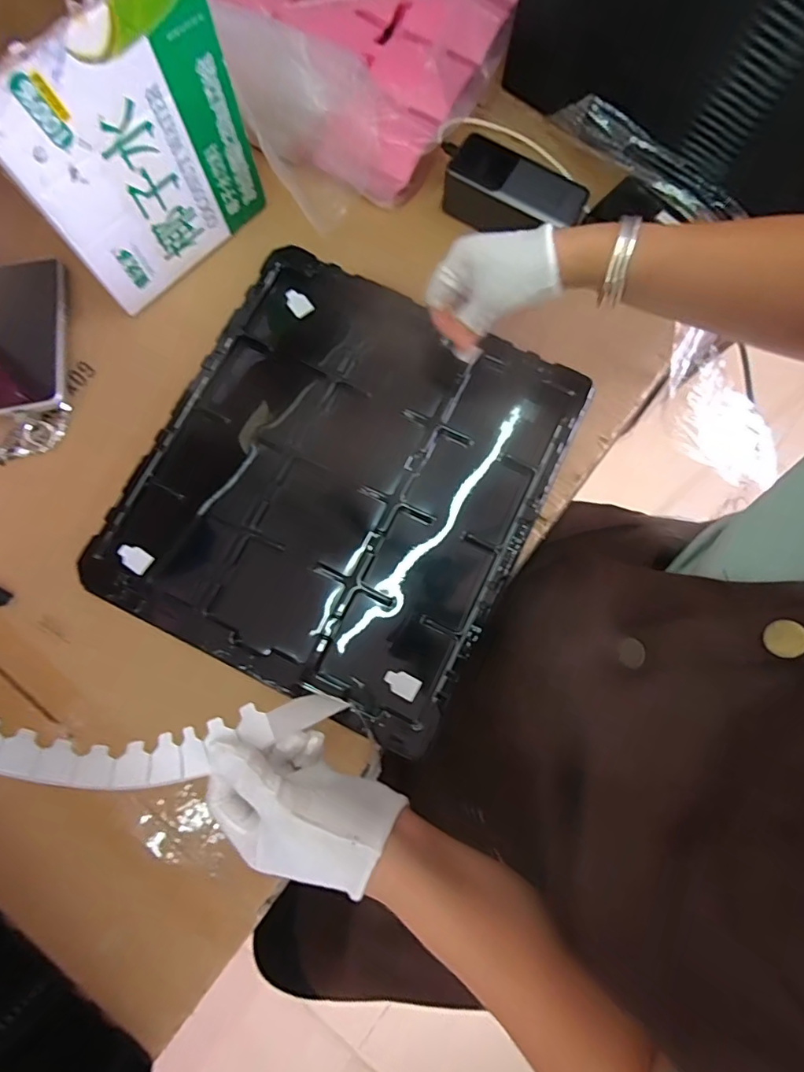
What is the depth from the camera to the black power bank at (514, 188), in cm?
50.6
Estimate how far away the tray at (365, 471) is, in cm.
47.4
